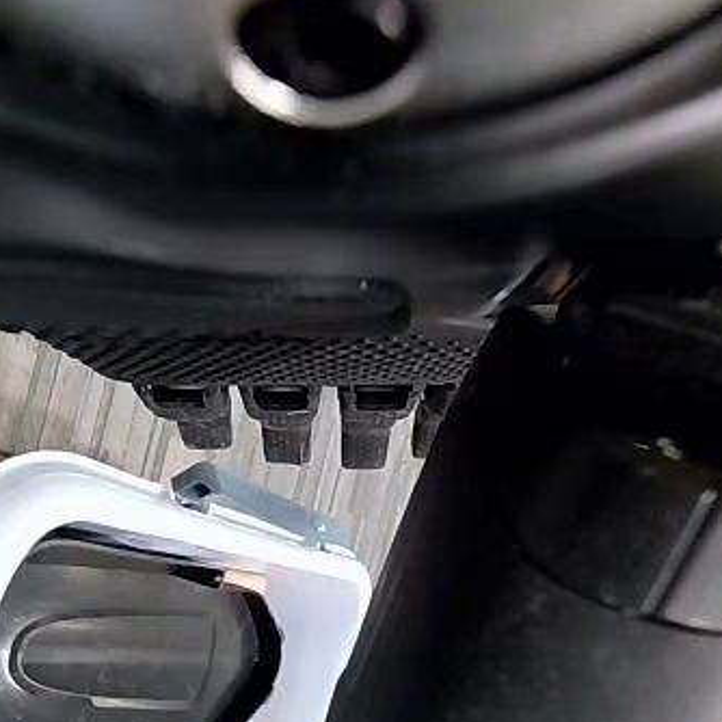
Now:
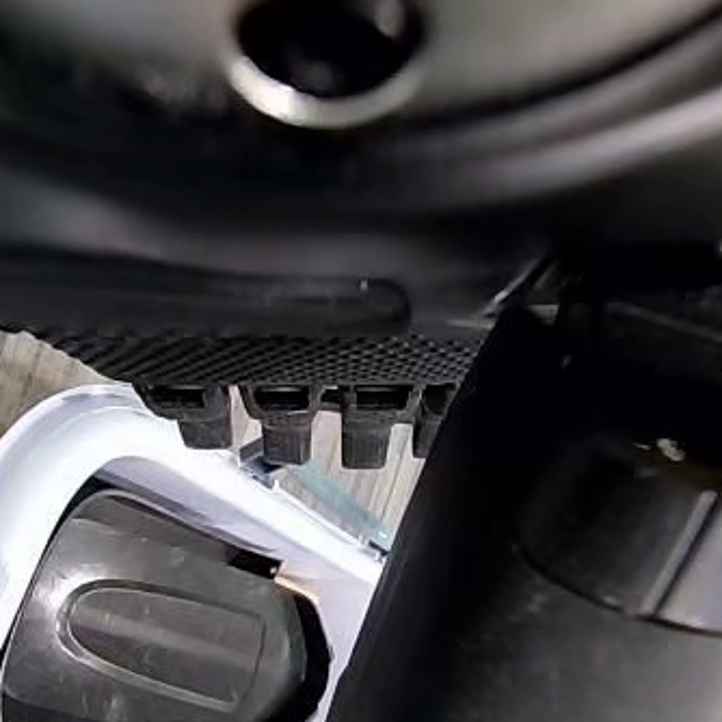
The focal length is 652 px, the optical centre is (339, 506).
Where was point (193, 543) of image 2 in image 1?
[137, 563]
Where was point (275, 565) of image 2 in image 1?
[219, 574]
